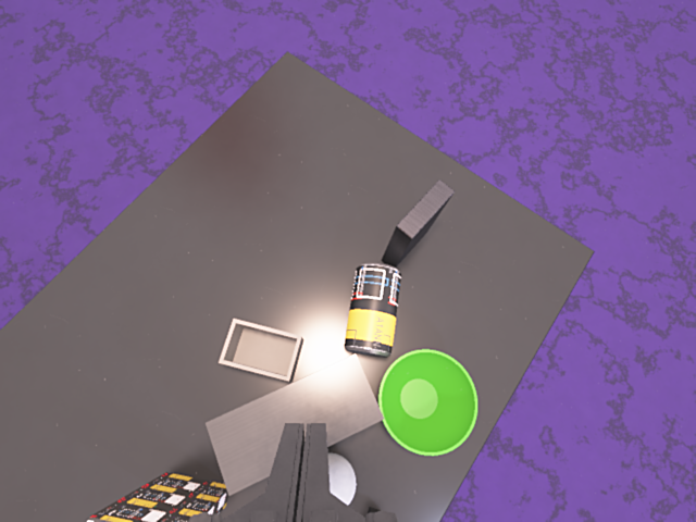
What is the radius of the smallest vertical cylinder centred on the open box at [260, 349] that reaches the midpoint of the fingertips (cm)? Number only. 9.8
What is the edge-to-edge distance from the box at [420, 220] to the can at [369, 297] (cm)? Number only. 1.1
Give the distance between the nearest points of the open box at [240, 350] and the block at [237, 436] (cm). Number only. 0.6
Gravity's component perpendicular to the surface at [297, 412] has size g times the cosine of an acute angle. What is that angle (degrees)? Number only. 0
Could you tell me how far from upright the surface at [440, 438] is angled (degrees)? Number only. 31
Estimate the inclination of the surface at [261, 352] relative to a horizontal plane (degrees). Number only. 0
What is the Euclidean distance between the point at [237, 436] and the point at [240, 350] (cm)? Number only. 17.0
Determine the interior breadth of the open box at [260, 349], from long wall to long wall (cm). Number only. 4.9
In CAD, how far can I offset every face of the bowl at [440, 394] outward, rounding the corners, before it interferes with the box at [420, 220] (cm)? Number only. 12.5
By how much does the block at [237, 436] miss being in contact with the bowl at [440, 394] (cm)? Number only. 0.6
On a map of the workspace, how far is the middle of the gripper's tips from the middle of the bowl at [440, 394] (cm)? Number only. 13.4
